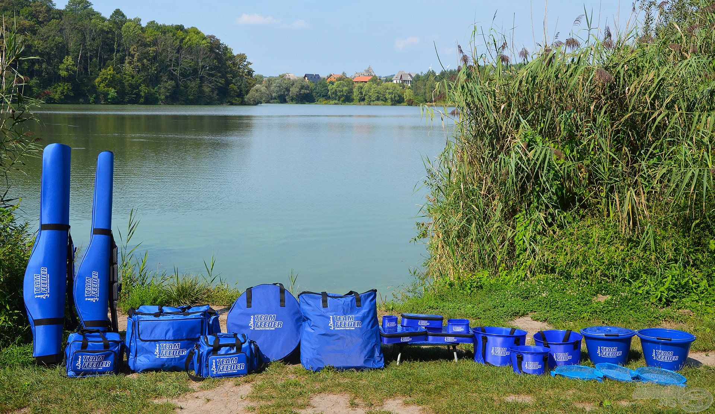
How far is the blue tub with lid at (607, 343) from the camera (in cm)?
418.4
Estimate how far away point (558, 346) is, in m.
4.168
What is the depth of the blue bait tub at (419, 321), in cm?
466.4
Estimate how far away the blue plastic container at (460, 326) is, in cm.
457.8
